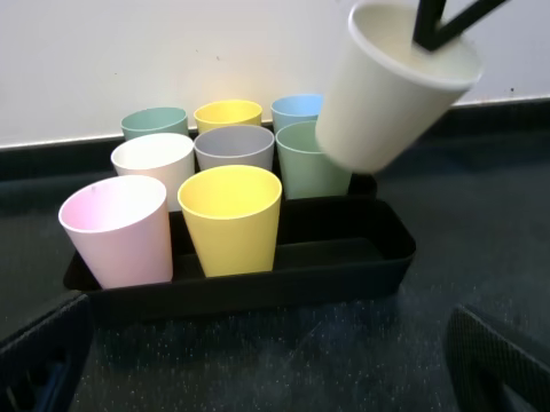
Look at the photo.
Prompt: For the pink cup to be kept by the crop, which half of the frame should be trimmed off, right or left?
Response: Right.

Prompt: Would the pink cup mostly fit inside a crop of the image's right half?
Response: No.

